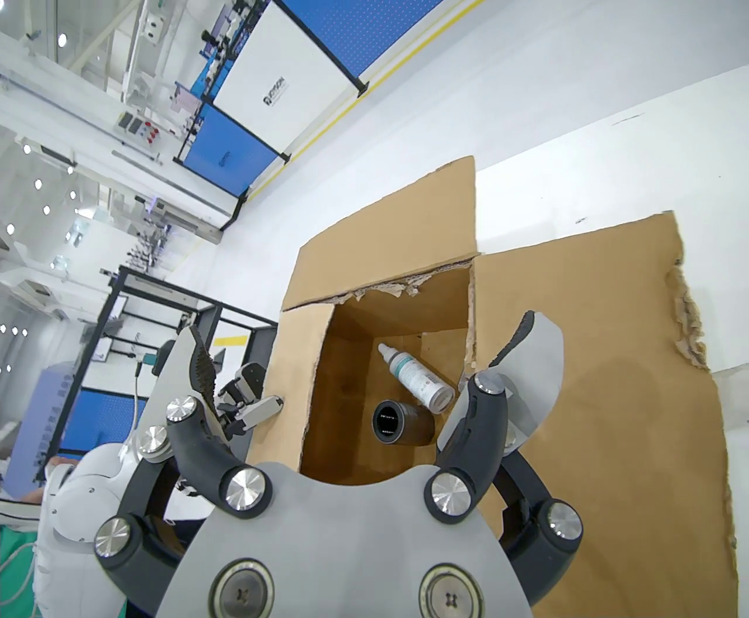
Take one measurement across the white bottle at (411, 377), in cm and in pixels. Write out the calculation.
Actual size ≈ 4.0 cm
Opposite edges: (404, 386), (423, 364)
Size in pixels = √((423 - 404)² + (386 - 364)²) = 29 px
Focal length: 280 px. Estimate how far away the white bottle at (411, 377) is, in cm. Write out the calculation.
Distance = focal length · actual size / size in pixels = 280 · 4.0 / 29 = 38.6 cm
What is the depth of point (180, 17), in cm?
301.8
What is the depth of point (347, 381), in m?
0.49
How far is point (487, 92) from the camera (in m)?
1.54
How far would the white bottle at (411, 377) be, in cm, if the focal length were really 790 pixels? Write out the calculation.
Distance = focal length · actual size / size in pixels = 790 · 4.0 / 29 = 109.0 cm
